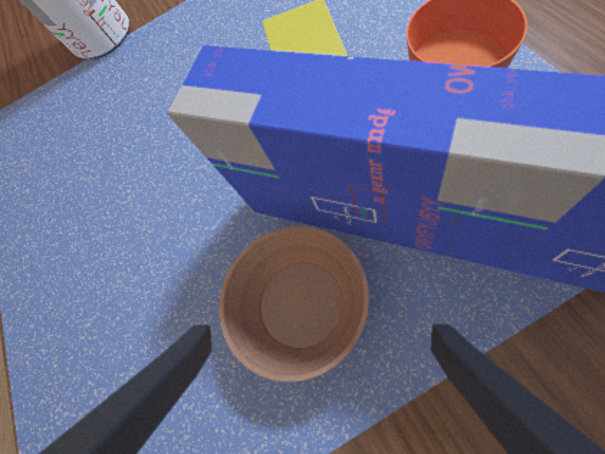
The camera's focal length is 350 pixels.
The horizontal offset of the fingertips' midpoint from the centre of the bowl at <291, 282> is 37 millimeters.
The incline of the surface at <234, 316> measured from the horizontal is 55 deg.
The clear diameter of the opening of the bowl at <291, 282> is 79 millimeters.
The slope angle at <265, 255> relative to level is 55 deg.
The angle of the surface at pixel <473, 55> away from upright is 90 deg.
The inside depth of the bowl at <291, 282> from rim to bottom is 21 millimeters.
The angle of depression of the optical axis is 64 deg.
